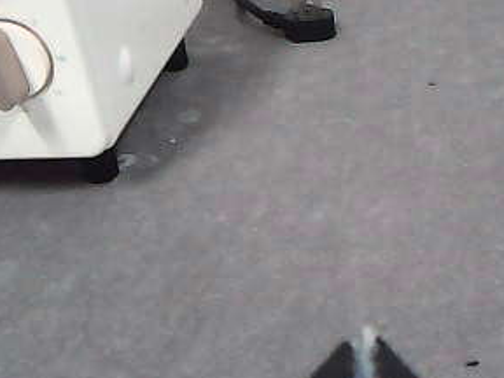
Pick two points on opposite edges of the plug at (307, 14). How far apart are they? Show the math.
Actual span ≈ 3.4 cm
Edges: (286, 14), (333, 14)
Span in pixels = 333 − 286 = 47 px
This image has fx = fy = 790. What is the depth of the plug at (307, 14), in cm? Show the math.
Distance from the camera = focal length × actual span / span in pixels = 790 × 3.4 / 47 = 57.1 cm
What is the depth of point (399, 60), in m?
0.526
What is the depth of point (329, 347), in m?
0.302
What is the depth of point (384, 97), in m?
0.481
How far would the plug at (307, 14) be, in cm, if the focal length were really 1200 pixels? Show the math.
Distance from the camera = focal length × actual span / span in pixels = 1200 × 3.4 / 47 = 86.8 cm
